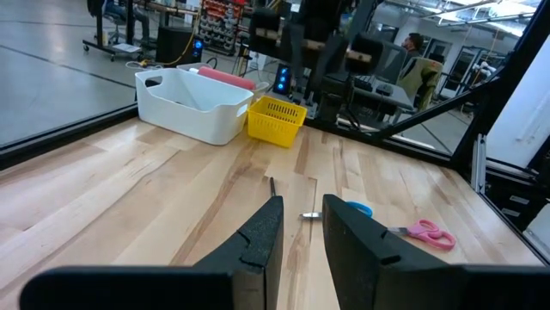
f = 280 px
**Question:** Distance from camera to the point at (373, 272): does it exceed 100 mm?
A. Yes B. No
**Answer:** B.

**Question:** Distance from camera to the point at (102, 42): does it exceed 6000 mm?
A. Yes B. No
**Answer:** B.

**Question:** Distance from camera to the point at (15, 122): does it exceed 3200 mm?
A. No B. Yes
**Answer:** A.

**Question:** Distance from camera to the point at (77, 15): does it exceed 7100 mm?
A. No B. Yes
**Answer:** A.

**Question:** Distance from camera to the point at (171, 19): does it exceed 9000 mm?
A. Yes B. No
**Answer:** B.

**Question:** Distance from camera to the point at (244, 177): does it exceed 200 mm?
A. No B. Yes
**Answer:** B.

